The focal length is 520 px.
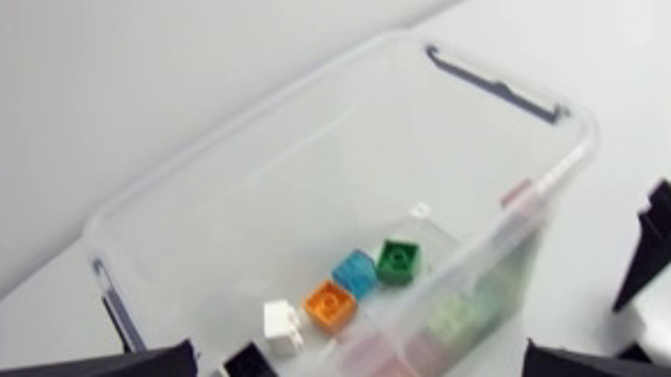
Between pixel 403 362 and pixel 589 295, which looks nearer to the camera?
pixel 403 362

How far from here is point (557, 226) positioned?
44.6cm

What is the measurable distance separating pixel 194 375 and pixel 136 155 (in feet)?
1.753

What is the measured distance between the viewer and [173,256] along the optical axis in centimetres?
34.6

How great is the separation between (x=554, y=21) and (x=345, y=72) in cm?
48.6

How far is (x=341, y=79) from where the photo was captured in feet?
1.227

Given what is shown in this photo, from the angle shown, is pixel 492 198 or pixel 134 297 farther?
pixel 492 198

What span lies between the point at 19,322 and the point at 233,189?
347 mm

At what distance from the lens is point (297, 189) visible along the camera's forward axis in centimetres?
38.9

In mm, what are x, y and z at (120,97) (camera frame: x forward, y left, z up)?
(545, 241, 104)

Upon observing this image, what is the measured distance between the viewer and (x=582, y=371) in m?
0.074

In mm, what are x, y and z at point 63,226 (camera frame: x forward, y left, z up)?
(564, 327, -41)

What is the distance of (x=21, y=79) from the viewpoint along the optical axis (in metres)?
0.460

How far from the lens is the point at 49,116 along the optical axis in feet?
1.632

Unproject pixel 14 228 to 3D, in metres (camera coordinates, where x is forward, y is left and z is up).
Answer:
(0.522, 0.373, -0.041)

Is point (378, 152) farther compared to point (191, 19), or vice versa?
point (191, 19)

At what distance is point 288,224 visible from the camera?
39.7cm

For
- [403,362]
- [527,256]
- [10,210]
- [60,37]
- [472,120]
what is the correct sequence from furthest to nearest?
[10,210], [60,37], [472,120], [527,256], [403,362]

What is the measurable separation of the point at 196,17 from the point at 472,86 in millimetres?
345

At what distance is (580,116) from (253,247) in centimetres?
24.6

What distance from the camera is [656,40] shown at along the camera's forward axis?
0.633 m

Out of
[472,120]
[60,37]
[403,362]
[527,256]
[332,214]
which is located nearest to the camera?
[403,362]

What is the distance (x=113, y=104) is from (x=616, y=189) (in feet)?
1.769
